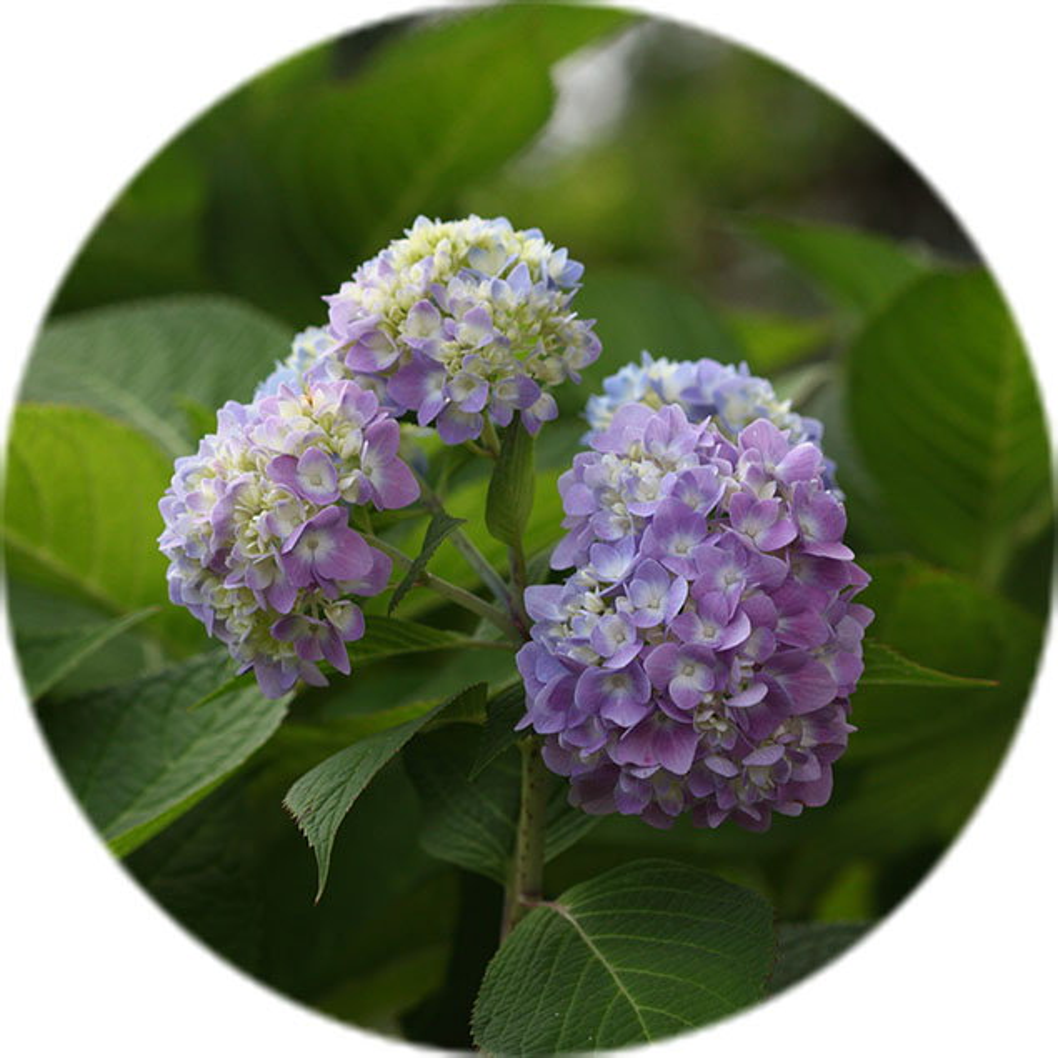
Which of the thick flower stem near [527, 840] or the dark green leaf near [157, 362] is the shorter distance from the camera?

the thick flower stem

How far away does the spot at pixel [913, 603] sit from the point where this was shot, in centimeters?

about 69.3 cm

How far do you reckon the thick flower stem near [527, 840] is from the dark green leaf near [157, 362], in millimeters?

about 324 mm

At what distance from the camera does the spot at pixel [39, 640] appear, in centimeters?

about 68.5 cm

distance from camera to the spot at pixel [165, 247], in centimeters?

about 97.0 cm

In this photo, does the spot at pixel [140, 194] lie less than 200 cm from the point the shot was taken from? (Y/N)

Y

